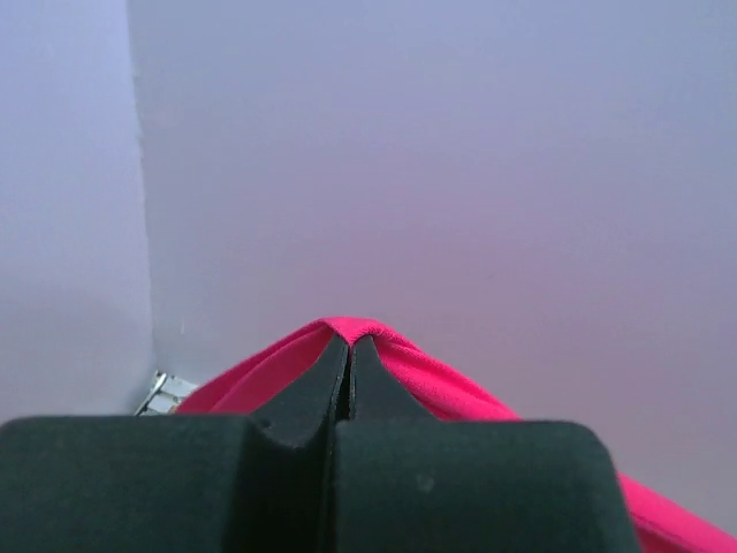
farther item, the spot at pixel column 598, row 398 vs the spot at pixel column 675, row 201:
the spot at pixel column 598, row 398
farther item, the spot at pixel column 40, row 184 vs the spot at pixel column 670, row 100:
the spot at pixel column 40, row 184
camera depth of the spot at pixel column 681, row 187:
29.2cm
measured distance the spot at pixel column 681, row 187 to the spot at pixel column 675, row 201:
1.1cm
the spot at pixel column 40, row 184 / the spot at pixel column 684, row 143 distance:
42.7cm
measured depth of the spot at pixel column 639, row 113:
26.9cm
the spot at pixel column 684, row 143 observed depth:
27.4cm
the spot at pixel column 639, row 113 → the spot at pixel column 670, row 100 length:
1.6cm
